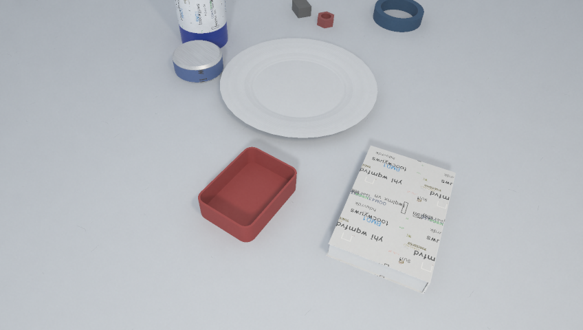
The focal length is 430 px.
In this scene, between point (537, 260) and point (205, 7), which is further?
point (205, 7)

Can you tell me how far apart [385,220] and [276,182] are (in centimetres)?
15.9

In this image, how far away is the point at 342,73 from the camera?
0.765 metres

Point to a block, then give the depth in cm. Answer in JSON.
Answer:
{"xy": [301, 8], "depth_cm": 87.9}

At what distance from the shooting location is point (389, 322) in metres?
0.481

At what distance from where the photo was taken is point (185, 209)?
1.873 feet

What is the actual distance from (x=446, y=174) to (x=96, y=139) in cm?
50.8

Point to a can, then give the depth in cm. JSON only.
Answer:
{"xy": [198, 61], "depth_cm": 72.6}

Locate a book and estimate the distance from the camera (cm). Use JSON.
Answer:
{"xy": [394, 218], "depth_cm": 53.7}

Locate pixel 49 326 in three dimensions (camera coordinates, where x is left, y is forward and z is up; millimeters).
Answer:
(260, 465, -173)

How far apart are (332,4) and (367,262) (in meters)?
0.629

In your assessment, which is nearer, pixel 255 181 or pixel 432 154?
pixel 255 181

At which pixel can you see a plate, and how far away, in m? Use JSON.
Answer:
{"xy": [298, 87], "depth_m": 0.739}

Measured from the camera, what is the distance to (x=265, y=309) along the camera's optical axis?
1.594 feet

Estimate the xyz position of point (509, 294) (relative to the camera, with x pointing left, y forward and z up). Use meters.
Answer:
(-0.256, 0.508, -0.152)

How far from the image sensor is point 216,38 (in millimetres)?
792

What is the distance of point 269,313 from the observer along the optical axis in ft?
1.584

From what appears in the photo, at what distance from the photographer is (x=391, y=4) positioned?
921mm

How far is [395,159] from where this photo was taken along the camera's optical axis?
1.981 ft

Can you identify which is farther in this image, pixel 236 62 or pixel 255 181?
pixel 236 62

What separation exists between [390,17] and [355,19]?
0.248 ft
